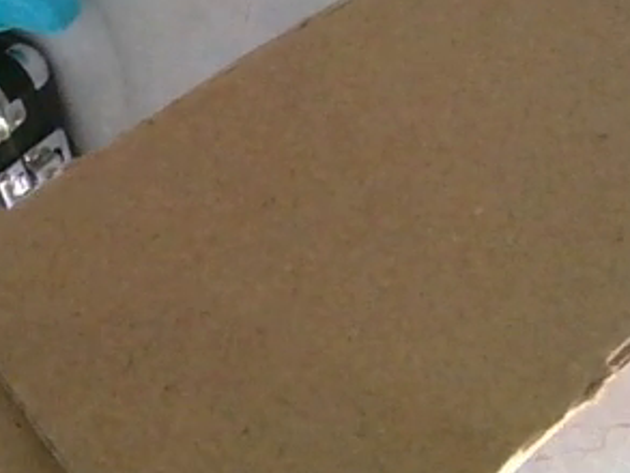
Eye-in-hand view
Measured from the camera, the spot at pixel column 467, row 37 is 116 mm away.
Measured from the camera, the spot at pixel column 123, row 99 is 350 mm away.
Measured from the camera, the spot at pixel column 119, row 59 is 331 mm away.
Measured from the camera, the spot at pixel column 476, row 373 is 92 mm away.
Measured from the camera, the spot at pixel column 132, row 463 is 80 mm away.
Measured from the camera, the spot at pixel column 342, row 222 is 98 mm away.
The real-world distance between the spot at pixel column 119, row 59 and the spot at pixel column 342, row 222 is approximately 257 mm.
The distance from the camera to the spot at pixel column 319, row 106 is 107 mm.
